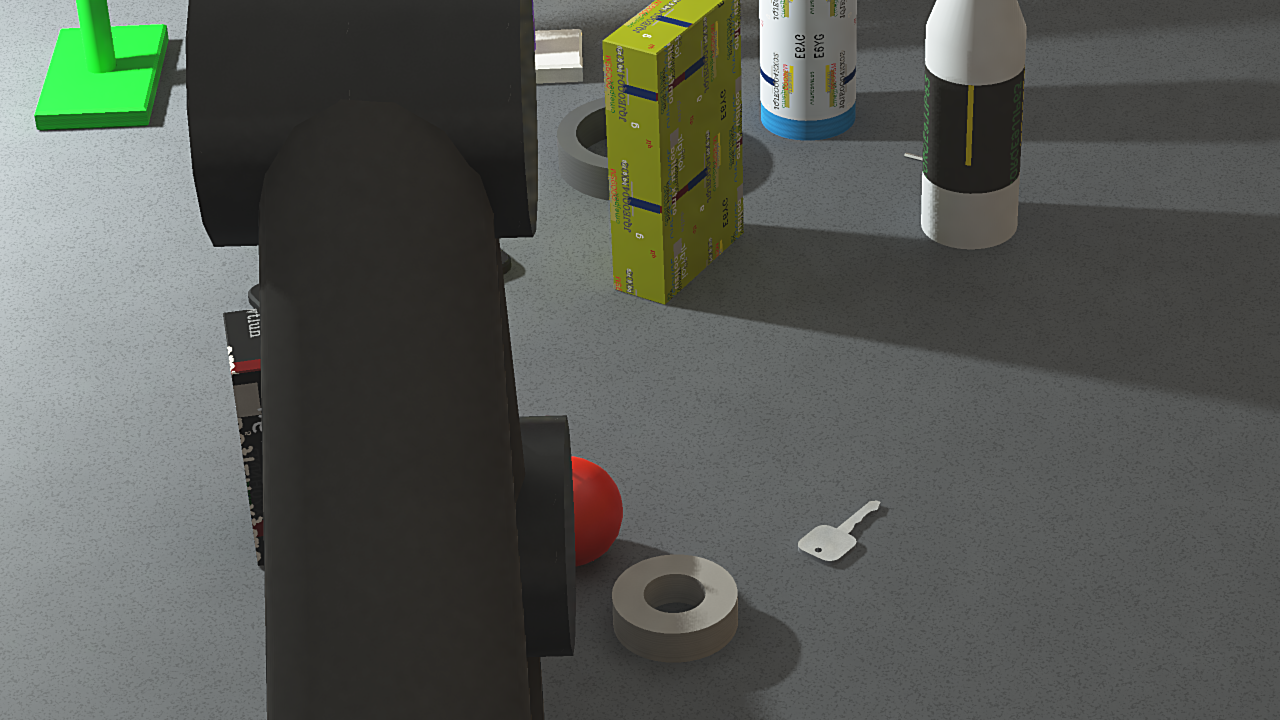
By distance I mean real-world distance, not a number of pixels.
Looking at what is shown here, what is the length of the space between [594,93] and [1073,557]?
584mm

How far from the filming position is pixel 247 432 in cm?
146.4

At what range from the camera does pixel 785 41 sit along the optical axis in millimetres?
1834

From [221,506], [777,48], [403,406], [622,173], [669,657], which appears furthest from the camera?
[777,48]

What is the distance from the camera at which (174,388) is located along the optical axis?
1655 mm

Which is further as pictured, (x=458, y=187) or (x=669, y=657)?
(x=669, y=657)

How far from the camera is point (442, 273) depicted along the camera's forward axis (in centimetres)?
89.7

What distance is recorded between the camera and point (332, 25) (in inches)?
36.71

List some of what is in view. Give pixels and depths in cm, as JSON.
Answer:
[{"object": "box", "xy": [673, 143], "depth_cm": 166.2}]

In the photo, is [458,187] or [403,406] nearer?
[403,406]

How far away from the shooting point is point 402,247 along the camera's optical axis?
0.895 metres

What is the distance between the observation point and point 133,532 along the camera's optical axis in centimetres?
154.1

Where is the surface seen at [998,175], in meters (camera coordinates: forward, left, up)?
(1.726, -0.218, 0.112)

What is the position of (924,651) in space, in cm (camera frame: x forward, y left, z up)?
(143.6, -14.4, -14.8)

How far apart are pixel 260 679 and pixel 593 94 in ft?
2.050

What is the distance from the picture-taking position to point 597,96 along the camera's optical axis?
1930 mm

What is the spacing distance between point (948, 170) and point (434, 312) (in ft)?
2.894
